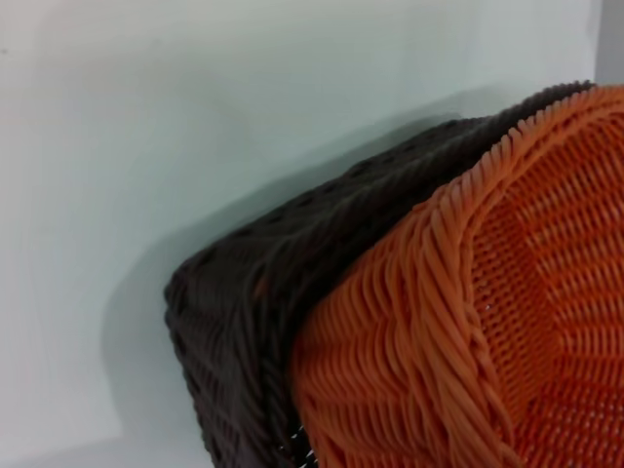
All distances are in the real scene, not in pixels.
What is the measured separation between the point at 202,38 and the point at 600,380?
0.329 meters

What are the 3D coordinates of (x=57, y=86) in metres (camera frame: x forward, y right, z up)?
(0.218, -0.096, 0.055)

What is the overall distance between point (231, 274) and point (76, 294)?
67 millimetres

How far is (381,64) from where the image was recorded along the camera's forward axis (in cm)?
34.0

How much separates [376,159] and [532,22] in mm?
202

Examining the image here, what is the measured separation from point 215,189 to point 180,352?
7.7 centimetres

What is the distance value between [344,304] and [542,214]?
0.236m

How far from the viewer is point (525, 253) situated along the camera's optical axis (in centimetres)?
40.2

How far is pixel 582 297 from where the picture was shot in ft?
1.313

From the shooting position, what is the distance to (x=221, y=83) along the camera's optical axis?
0.878ft

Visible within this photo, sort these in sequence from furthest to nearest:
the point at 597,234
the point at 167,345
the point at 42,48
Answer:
1. the point at 597,234
2. the point at 167,345
3. the point at 42,48

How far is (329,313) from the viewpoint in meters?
0.215

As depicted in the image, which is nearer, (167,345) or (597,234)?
(167,345)

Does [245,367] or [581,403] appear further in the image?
[581,403]

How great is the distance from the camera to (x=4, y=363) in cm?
23.1

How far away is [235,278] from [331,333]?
0.141ft

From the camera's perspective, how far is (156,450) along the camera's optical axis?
296mm

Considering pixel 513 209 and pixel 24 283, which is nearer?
pixel 24 283

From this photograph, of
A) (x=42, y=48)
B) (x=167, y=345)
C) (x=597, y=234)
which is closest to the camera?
(x=42, y=48)

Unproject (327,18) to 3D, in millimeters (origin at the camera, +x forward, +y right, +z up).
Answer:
(301, 4, 110)

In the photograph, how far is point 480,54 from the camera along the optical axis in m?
0.408

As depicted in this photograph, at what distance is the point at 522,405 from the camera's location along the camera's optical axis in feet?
1.333

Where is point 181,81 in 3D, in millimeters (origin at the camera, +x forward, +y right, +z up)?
(253, -58, 66)
